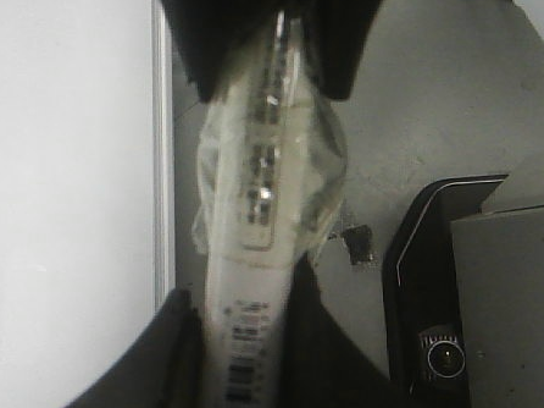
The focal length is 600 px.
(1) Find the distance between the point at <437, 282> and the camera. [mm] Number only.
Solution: 898
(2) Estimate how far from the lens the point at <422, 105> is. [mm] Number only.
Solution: 1119
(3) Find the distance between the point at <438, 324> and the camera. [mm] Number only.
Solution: 880
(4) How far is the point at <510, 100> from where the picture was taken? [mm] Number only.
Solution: 1101
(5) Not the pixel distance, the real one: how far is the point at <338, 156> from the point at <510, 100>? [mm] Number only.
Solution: 1081
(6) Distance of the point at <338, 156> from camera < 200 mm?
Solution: Yes
